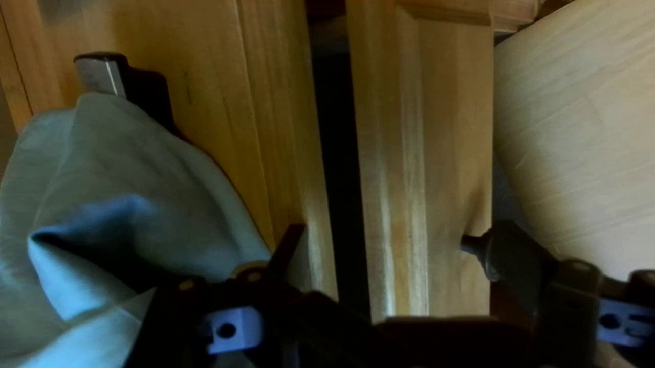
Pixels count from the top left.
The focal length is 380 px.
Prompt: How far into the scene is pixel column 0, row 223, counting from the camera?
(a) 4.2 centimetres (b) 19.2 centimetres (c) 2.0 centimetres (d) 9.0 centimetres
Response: b

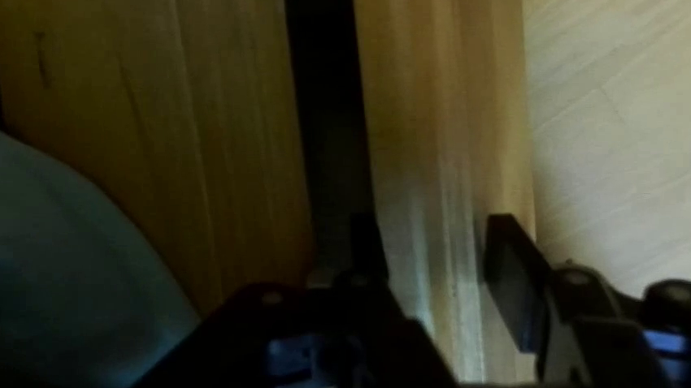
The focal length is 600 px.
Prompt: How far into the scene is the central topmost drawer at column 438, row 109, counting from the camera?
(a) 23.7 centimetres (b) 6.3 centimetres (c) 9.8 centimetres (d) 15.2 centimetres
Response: d

